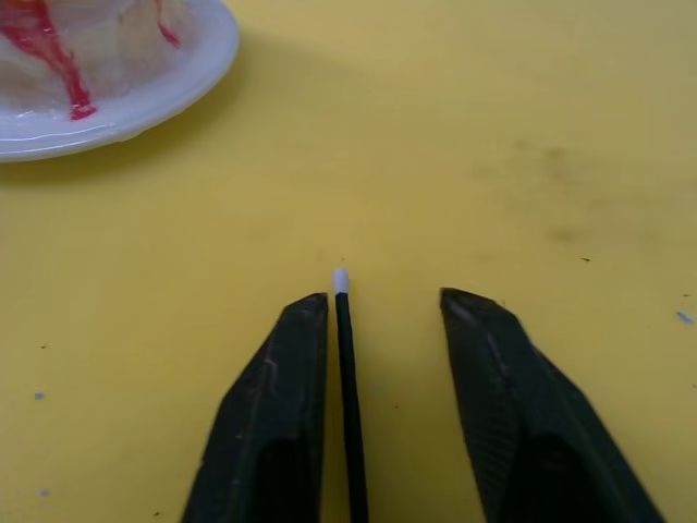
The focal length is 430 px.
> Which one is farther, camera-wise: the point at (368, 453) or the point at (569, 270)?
the point at (569, 270)
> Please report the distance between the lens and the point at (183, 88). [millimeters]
~138 mm
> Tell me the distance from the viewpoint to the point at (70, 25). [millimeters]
~115 mm
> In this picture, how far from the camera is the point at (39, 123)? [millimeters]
~124 mm
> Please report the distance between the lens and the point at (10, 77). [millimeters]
~118 mm
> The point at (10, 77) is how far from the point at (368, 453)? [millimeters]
~139 mm
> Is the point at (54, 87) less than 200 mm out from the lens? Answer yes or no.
yes
